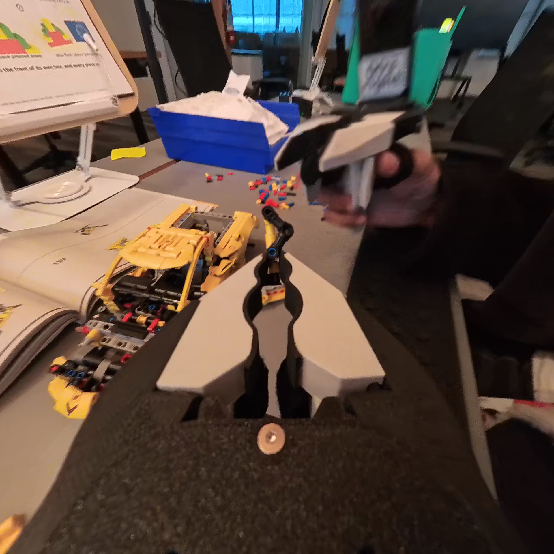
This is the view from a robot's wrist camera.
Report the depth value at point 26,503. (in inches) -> 5.7 inches
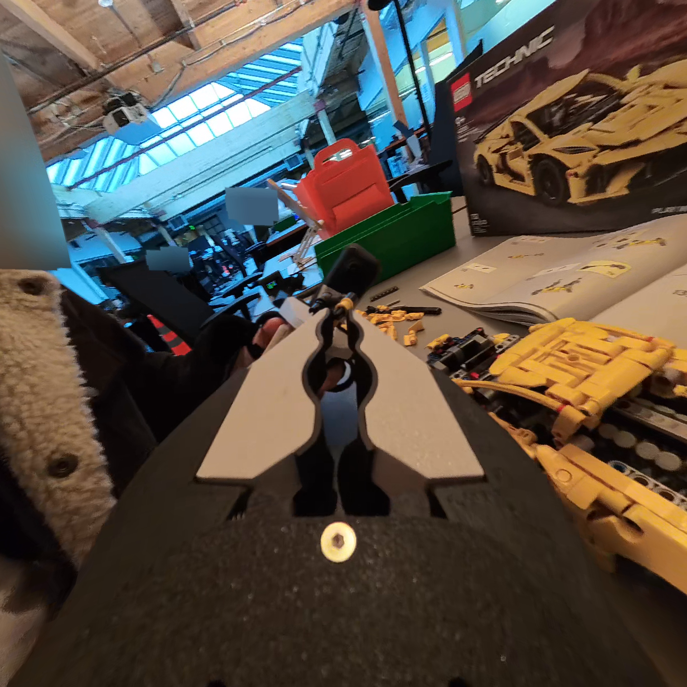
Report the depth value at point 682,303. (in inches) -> 8.2 inches
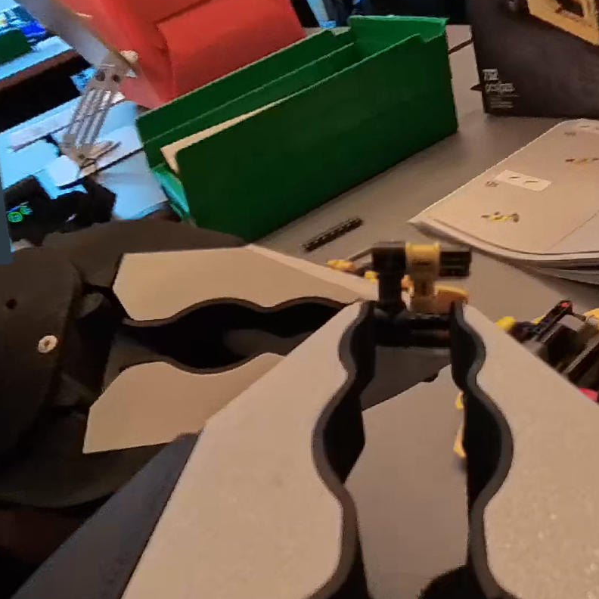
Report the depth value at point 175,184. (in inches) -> 26.3 inches
